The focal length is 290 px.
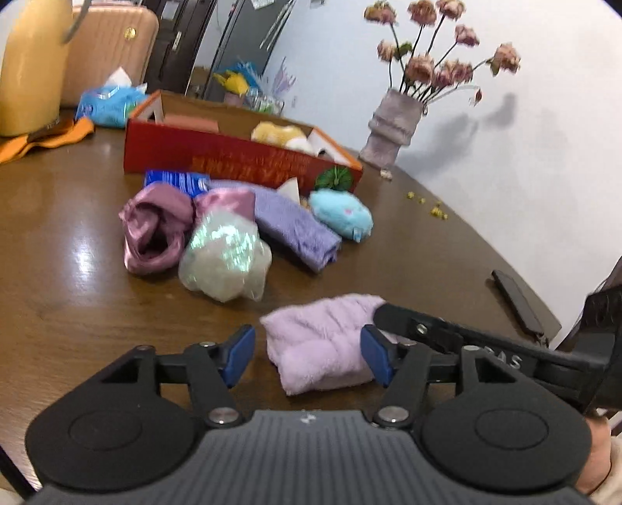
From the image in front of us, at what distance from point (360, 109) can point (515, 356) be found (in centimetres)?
136.3

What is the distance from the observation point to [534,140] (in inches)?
21.65

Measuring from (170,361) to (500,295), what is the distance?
529mm

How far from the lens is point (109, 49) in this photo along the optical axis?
0.35m

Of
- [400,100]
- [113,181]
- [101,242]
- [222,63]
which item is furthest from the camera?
[222,63]

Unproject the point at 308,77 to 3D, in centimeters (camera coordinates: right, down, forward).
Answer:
(-1.7, -125.8, 172.6)

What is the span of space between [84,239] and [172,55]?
474.9 centimetres

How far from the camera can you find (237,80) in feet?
7.44

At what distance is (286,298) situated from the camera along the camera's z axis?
0.784 feet

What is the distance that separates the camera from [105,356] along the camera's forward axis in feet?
0.44

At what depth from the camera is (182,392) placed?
0.461ft

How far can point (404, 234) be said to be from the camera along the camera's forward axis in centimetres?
45.8

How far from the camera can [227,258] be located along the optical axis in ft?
0.60

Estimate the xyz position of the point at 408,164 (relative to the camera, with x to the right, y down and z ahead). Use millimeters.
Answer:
(355, -341, 969)

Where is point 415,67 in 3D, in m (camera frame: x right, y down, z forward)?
(0.237, -0.431, 0.518)

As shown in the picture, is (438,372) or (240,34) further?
(240,34)

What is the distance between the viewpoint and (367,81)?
119.6cm

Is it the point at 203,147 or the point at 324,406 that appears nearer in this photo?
the point at 324,406

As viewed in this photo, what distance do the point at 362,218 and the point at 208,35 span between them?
4710mm

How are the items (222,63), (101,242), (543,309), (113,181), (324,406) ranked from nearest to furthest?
(324,406) < (101,242) < (113,181) < (543,309) < (222,63)

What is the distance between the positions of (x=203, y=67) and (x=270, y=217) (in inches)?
178.50

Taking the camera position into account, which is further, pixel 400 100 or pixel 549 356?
pixel 400 100

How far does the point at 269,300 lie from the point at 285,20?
10.511 feet
